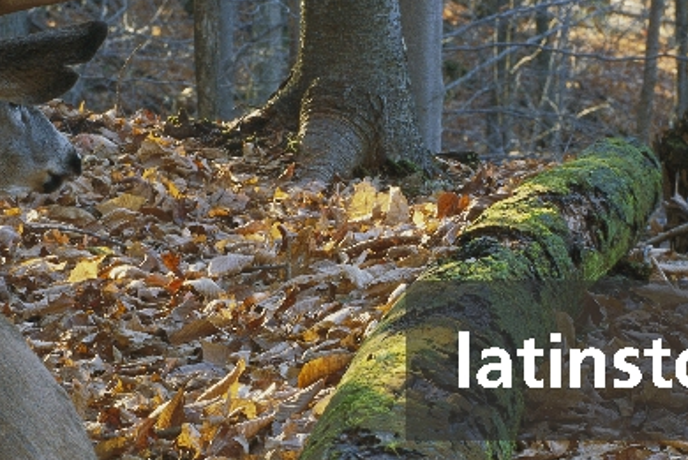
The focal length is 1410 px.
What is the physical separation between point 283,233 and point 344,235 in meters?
0.40

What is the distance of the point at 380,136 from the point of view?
10.0 metres

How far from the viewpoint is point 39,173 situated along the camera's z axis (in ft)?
22.0

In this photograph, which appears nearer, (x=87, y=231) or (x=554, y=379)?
(x=554, y=379)

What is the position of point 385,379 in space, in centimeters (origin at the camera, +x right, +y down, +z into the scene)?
(14, 52, 492)

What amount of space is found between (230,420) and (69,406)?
0.99m

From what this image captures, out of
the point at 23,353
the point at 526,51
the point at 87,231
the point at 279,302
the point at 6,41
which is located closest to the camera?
the point at 23,353

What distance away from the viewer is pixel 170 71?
20461 mm

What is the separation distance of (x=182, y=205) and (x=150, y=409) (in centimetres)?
300

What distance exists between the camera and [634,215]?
794 centimetres

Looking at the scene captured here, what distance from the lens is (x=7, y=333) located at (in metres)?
4.94

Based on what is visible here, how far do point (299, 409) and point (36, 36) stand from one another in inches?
74.7

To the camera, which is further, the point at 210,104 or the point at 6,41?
the point at 210,104

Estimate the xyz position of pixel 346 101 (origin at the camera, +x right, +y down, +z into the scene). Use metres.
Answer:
(0.02, -0.92, 9.97)

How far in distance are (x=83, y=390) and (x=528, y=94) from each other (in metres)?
17.5

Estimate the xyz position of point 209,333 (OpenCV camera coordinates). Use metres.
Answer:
(-0.66, 0.51, 6.92)

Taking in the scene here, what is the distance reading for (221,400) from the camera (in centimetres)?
602

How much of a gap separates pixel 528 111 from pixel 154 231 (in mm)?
8819

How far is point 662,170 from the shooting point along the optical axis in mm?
9462

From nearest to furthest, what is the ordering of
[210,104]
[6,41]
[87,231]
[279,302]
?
1. [6,41]
2. [279,302]
3. [87,231]
4. [210,104]

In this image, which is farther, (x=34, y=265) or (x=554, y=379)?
(x=34, y=265)

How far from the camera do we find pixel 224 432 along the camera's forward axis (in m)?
5.66

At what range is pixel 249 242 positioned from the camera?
801 centimetres
